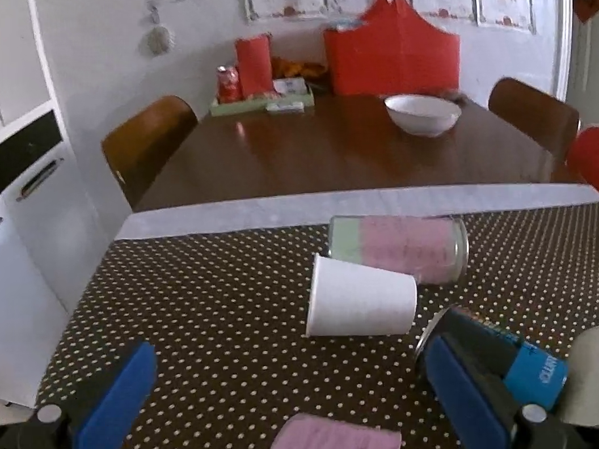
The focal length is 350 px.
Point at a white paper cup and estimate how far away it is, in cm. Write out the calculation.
Pixel: (350, 300)
Edge pixels: (359, 335), (367, 266)
Size in the image = √((367 - 359)² + (335 - 266)²) = 69 px
True size ≈ 5.8 cm
Distance from the camera = focal length · true size / size in the image = 350 · 5.8 / 69 = 29.4 cm
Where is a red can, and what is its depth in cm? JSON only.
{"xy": [228, 75], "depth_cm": 95.8}
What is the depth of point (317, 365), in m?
0.284
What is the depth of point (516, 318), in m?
0.288
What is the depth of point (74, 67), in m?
1.053
